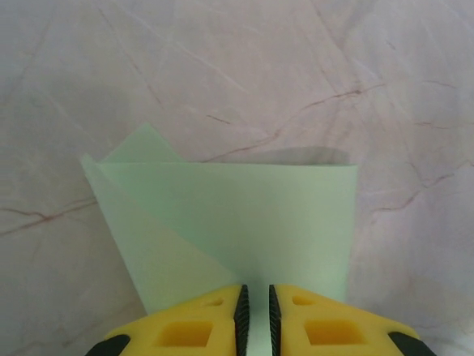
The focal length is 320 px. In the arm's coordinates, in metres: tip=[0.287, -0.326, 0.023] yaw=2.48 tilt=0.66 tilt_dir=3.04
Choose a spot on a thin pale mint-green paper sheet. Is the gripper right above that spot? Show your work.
Thin pale mint-green paper sheet: at (197, 228)
Where the gripper would land: (252, 297)
Gap right in the picture ~ -0.016 m
Gap up in the picture ~ 0.024 m
Picture right, in the arm's axes = (cos(yaw), sin(yaw)) = (cos(2.48), sin(2.48)) = (-0.789, 0.614)
Picture up, in the arm's axes = (-sin(yaw), cos(yaw)) = (-0.614, -0.789)
Move = gap right * picture right + gap up * picture up = -0.016 * (-0.789, 0.614) + 0.024 * (-0.614, -0.789) = (-0.002, -0.029) m
Goal = tip + move = (0.287, -0.326) + (-0.002, -0.029) = (0.285, -0.355) m
Length of the move = sqrt((-0.002)**2 + (-0.029)**2) = 0.029 m
Lined up (within 0.02 m)? 0.029 >= 0.02, so no
